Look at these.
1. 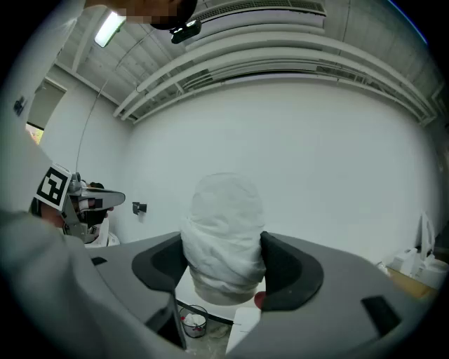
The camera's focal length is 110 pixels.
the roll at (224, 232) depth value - 8.2 centimeters
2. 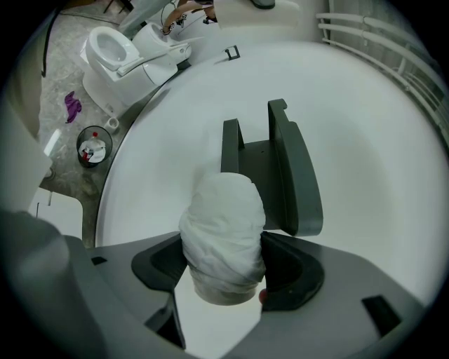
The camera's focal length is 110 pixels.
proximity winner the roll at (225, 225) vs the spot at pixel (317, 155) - The roll at (225, 225)
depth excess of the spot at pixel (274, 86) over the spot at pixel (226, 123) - 10.3 centimeters
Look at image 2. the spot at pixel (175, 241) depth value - 6.5 centimeters
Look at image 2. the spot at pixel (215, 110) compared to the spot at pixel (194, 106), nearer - The spot at pixel (215, 110)
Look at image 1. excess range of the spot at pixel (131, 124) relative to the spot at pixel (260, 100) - 103.5 centimeters
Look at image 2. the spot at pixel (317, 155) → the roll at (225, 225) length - 20.2 centimeters
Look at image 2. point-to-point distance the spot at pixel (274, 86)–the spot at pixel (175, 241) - 44.7 centimeters
